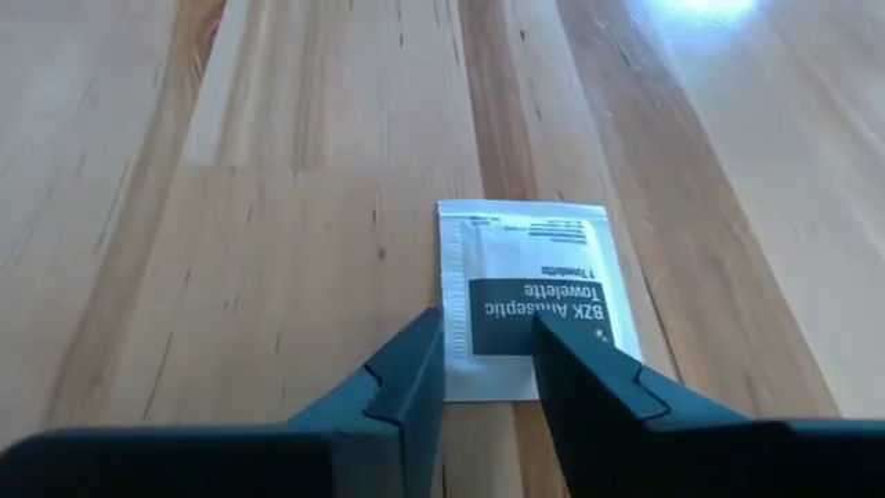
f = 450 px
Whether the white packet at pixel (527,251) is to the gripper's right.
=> Yes
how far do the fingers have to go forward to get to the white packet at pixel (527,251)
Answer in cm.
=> Around 1.8 cm forward.
